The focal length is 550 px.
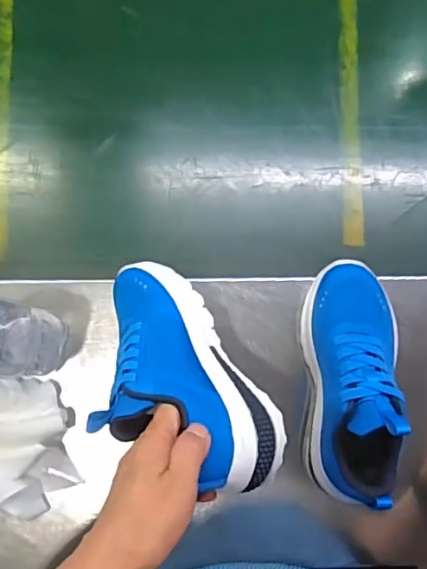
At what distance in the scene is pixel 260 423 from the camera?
0.368 meters

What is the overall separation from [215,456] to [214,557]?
0.197 metres

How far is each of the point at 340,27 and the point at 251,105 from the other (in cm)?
12.3

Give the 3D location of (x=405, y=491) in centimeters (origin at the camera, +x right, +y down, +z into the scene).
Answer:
(22.6, 24.2, 62.1)

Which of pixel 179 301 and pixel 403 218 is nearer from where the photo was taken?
pixel 179 301

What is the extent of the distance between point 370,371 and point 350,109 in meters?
0.287

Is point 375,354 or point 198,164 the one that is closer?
point 375,354

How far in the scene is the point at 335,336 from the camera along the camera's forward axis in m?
0.448

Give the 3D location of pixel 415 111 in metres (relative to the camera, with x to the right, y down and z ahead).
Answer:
(0.208, -0.176, 0.576)

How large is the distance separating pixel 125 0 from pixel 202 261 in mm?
275

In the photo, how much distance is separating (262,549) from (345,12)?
543mm

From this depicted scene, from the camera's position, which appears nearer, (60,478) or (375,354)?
(375,354)

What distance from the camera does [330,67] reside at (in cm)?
58.0

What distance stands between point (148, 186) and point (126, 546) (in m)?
0.362

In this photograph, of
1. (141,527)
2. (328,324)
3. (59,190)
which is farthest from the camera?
(59,190)

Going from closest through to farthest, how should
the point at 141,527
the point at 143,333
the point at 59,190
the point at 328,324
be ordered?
the point at 141,527 < the point at 143,333 < the point at 328,324 < the point at 59,190

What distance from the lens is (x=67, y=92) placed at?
56.8cm

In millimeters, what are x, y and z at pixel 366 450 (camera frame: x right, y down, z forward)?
(124, 133, 430)

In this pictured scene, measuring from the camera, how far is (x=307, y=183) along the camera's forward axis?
559 mm

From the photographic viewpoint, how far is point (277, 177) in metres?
0.559

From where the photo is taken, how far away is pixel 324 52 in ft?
1.907

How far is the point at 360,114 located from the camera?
1.886 feet

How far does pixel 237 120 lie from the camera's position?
573 millimetres
